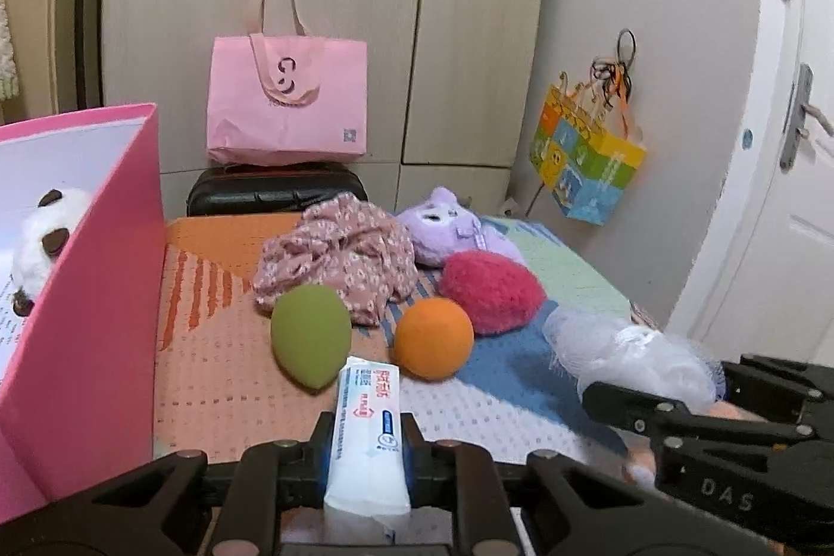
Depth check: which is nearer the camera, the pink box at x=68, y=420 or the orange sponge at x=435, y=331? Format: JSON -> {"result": "pink box"}
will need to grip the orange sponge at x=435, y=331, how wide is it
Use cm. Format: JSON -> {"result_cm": 4.0}
